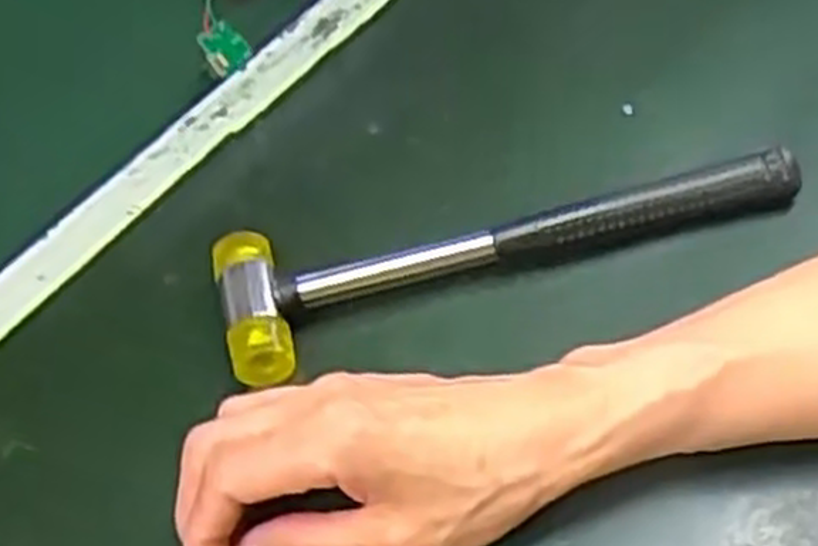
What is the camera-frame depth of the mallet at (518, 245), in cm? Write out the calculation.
Edges: (214, 282), (799, 189)
True size parallel to the image plane ≈ 24.5 cm
Size in pixels = √((799 − 214)² + (282 − 189)²) = 592 px
Focal length ≈ 1090 px
Distance = focal length × true size ÷ size in pixels = 1090 × 24.5 ÷ 592 = 45.1 cm
